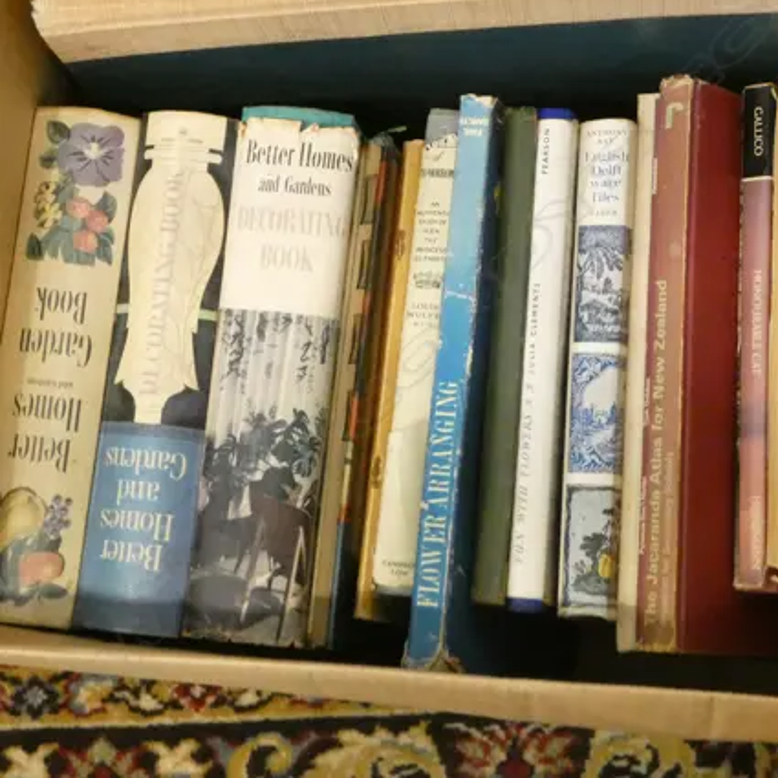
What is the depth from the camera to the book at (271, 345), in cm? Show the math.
Edges: (302, 107), (241, 644)
Real size across the line of sight ≈ 28.3 cm
Size in the image = sqrt((302 - 241)^2 + (644 - 107)^2) = 540 px
Focal length ≈ 2250 px
Depth = focal length * real size / size in the image = 2250 * 28.3 / 540 = 117.9 cm
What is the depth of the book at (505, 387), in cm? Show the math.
Edges: (524, 107), (489, 605)
Real size across the line of sight ≈ 26.2 cm
Size in the image = sqrt((524 - 489)^2 + (605 - 107)^2) = 499 px
Depth = focal length * real size / size in the image = 2250 * 26.2 / 499 = 118.1 cm
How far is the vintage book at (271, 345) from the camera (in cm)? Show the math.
Edges: (302, 107), (243, 644)
Real size across the line of sight ≈ 28.3 cm
Size in the image = sqrt((302 - 243)^2 + (644 - 107)^2) = 540 px
Depth = focal length * real size / size in the image = 2250 * 28.3 / 540 = 117.9 cm
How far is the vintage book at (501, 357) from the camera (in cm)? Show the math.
Edges: (522, 108), (488, 604)
Real size across the line of sight ≈ 26.1 cm
Size in the image = sqrt((522 - 488)^2 + (604 - 108)^2) = 497 px
Depth = focal length * real size / size in the image = 2250 * 26.1 / 497 = 118.2 cm
